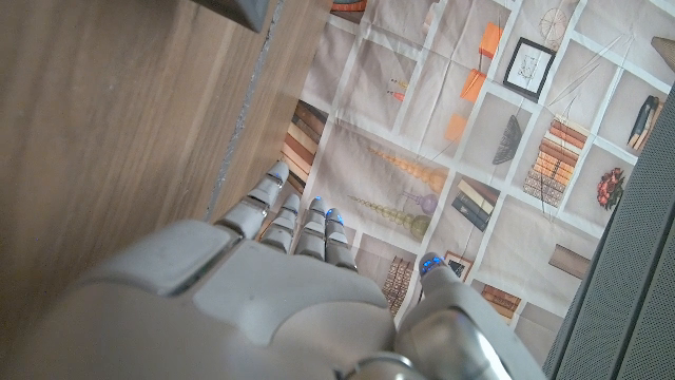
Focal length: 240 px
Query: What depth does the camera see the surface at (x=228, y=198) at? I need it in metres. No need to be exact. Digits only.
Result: 0.33
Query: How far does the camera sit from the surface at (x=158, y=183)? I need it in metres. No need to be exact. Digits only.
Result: 0.18
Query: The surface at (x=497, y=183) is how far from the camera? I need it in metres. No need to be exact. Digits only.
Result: 0.57
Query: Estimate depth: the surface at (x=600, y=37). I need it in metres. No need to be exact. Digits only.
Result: 0.55
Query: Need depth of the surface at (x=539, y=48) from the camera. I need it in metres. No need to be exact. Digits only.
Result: 0.54
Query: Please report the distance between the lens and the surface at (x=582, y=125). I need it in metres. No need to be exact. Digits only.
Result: 0.57
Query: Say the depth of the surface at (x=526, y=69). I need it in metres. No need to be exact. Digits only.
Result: 0.55
